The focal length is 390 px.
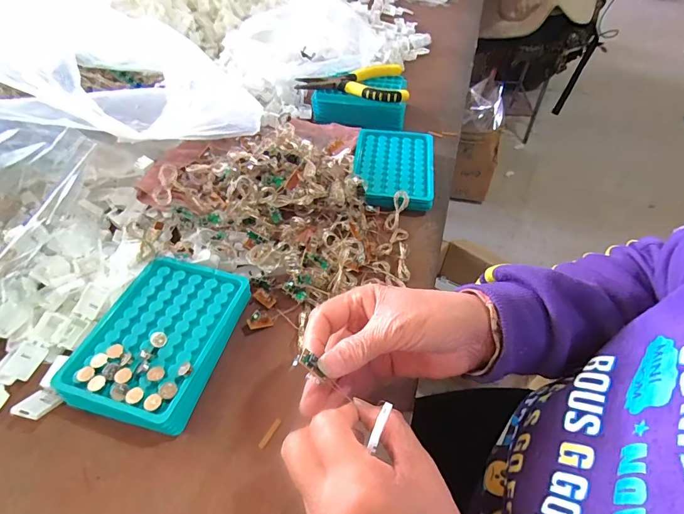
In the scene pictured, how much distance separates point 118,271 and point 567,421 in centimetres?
37.5

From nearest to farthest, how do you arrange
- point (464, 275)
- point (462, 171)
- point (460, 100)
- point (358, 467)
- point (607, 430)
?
point (358, 467)
point (607, 430)
point (460, 100)
point (464, 275)
point (462, 171)

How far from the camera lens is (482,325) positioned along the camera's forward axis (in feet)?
0.830

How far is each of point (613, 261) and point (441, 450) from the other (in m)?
0.228

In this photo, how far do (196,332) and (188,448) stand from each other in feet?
0.274

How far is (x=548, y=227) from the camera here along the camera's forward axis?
4.879 feet

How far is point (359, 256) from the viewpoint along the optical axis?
1.235 feet

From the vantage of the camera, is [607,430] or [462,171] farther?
[462,171]

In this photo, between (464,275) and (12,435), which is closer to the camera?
(12,435)

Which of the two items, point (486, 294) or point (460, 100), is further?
point (460, 100)

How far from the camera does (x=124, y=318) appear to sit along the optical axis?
317 millimetres

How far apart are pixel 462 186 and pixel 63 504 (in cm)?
148.0

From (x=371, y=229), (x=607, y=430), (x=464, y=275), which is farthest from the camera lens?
(x=464, y=275)

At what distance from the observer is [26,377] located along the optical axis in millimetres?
304

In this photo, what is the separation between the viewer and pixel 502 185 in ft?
5.781

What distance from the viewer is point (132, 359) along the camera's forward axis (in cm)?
28.9

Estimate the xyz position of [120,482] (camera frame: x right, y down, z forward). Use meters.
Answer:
(-0.150, 0.153, 0.264)

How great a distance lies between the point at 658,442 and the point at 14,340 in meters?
0.449

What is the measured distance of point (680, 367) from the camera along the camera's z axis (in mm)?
201

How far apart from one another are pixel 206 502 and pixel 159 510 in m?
0.030

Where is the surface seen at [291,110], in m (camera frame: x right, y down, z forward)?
(-0.075, -0.217, 0.576)

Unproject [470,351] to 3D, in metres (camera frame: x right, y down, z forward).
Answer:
(0.086, 0.063, 0.259)

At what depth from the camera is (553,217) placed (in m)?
1.981
